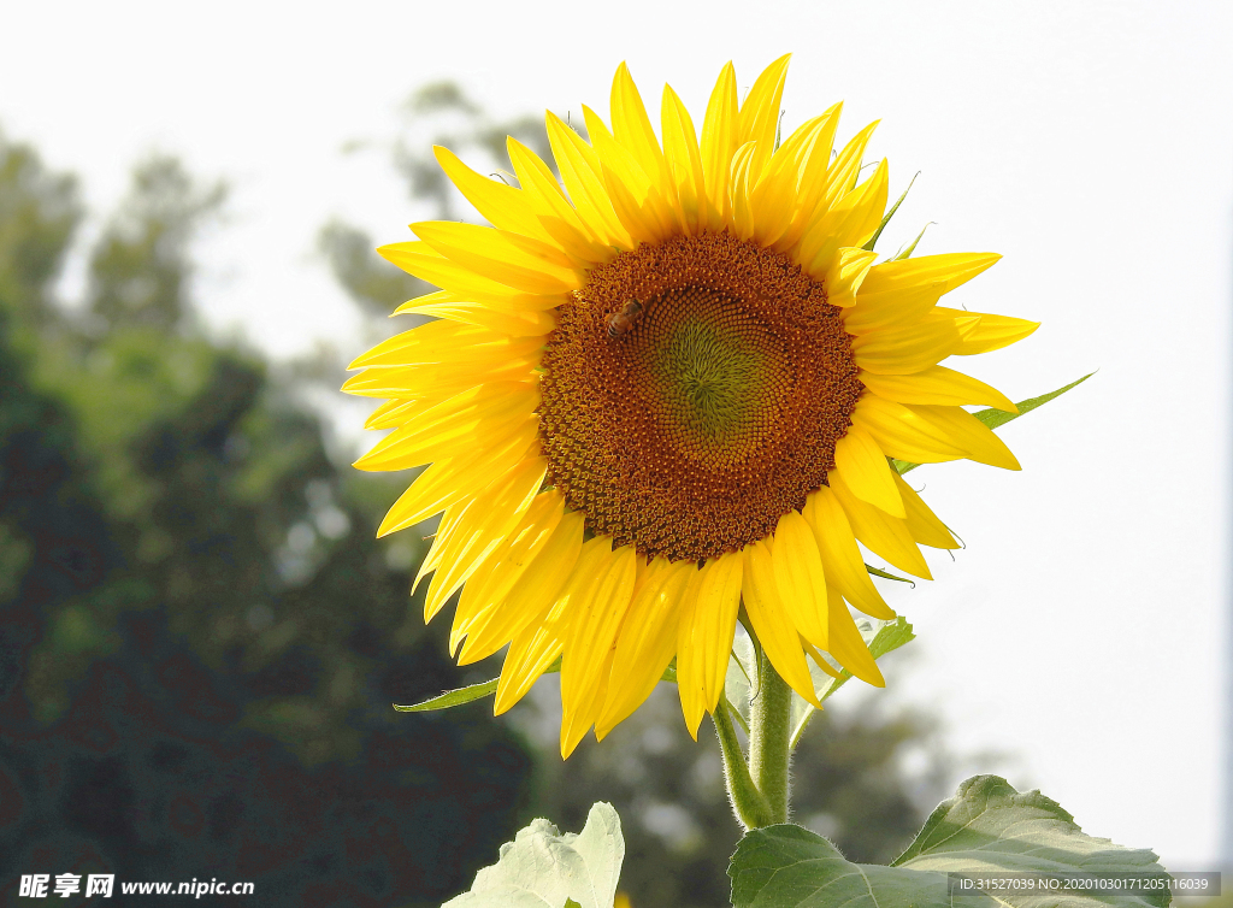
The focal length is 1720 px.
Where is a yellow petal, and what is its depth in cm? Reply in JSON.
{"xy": [594, 644], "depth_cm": 53.3}
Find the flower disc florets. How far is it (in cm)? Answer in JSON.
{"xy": [696, 396], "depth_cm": 57.4}
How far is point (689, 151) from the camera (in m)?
0.520
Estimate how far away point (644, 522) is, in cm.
56.3
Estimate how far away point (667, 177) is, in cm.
52.7
